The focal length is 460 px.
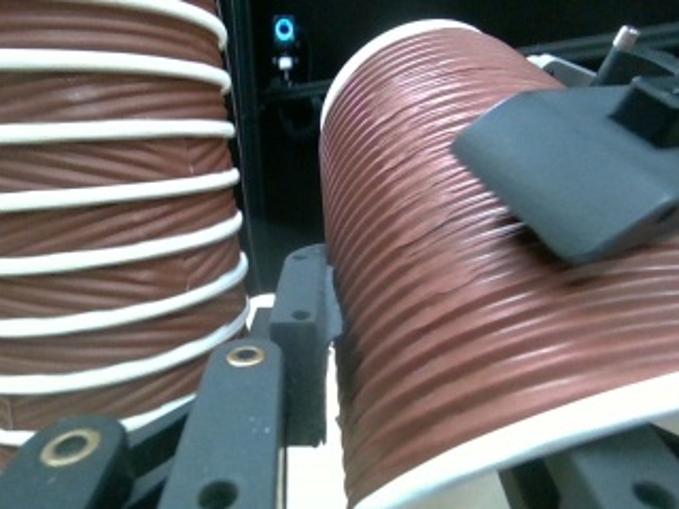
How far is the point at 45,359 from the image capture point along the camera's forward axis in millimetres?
106

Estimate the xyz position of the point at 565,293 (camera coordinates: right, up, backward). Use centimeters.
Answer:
(3.0, -0.5, -6.1)

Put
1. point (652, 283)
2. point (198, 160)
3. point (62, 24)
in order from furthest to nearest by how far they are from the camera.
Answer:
1. point (198, 160)
2. point (62, 24)
3. point (652, 283)

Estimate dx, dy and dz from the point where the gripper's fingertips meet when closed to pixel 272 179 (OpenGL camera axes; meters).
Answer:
(-0.160, 0.179, -0.931)

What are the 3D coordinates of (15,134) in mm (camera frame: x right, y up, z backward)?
(-69, 26, -96)

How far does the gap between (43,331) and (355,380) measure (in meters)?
0.075

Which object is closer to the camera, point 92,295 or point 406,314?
point 406,314

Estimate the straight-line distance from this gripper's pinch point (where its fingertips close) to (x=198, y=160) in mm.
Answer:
55

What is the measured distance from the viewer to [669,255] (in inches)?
2.40

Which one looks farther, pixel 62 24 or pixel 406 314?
pixel 62 24

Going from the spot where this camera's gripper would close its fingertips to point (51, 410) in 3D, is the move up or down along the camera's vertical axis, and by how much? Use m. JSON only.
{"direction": "down", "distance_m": 0.030}

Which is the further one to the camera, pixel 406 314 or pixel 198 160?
pixel 198 160

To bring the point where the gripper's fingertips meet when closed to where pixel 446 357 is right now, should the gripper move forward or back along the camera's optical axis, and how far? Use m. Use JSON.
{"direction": "back", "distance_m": 0.049}

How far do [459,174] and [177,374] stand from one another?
0.088 metres

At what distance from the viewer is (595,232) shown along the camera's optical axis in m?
0.062

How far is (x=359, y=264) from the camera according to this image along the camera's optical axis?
8.7 centimetres

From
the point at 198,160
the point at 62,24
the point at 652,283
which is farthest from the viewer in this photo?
the point at 198,160

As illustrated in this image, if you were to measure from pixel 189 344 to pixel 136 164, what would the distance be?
0.048 metres

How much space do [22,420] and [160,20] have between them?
0.102m

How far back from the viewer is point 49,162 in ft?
0.329

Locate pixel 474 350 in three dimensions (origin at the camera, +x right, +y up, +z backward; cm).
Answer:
(1.8, -1.3, -6.3)

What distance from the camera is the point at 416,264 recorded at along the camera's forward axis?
7.5 cm

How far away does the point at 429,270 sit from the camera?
7.3 centimetres

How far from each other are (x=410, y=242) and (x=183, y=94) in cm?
7.6

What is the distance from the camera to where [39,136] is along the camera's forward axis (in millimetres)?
97

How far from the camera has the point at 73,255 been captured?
103mm
